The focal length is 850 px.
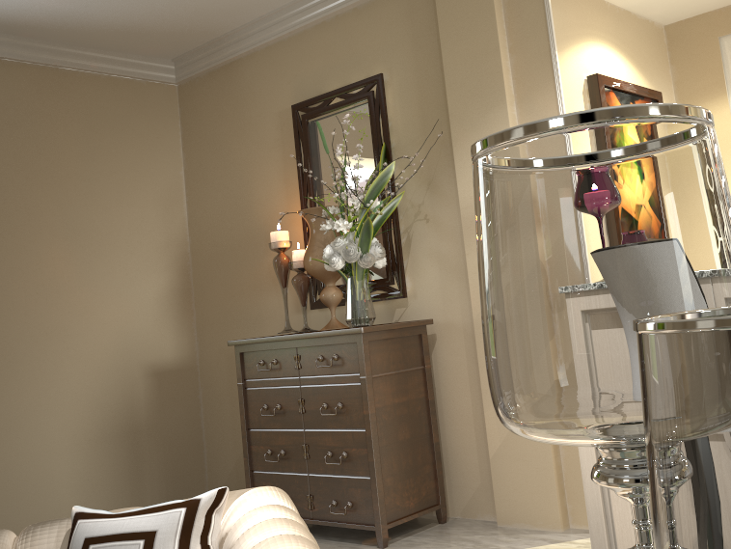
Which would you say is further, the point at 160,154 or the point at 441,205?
the point at 160,154

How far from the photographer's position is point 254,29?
430 centimetres

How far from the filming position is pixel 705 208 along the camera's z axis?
722mm

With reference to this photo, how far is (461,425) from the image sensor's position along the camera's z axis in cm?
352

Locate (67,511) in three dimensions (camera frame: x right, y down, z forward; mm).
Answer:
(-1383, 1095, 4153)

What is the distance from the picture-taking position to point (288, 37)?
4173 millimetres

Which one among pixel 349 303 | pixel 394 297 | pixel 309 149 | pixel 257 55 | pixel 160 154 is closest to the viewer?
pixel 349 303

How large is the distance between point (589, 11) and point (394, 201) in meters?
1.12

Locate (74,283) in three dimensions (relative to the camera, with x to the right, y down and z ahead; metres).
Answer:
(-1.42, 0.04, 4.28)

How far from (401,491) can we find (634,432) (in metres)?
2.73

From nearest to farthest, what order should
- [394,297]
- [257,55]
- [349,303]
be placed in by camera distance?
[349,303] < [394,297] < [257,55]

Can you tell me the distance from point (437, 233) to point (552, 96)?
0.76 metres

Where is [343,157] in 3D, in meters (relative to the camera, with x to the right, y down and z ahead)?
(-0.10, -0.54, 3.93)

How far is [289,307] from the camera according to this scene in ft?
13.9

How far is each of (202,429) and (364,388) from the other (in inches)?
68.9

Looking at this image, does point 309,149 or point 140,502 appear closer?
point 309,149

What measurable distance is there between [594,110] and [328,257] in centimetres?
271

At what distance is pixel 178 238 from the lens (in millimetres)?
4739

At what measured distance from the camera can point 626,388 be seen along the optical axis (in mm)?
695

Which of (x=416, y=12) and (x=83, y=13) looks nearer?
(x=416, y=12)

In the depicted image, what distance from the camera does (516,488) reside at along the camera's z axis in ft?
10.8

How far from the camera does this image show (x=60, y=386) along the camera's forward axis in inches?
165

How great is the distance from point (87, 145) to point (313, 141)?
122 centimetres
